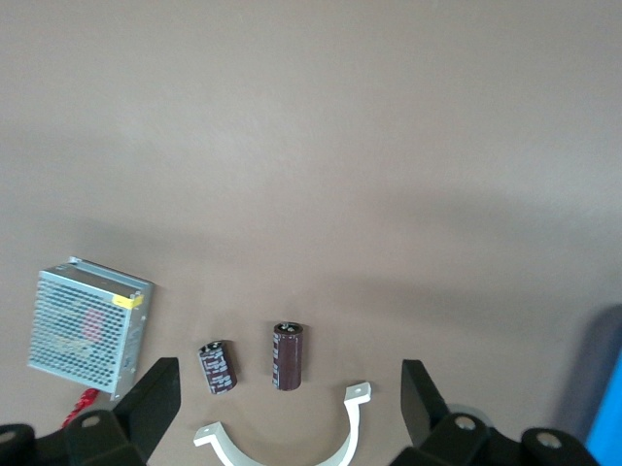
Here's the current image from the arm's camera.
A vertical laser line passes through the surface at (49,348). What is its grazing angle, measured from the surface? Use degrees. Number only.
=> 89
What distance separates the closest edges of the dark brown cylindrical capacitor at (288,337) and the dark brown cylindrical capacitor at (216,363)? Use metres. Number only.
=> 0.044
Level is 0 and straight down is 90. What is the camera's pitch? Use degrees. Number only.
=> 79
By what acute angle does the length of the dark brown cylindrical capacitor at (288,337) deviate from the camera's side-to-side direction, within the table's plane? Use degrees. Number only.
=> 89
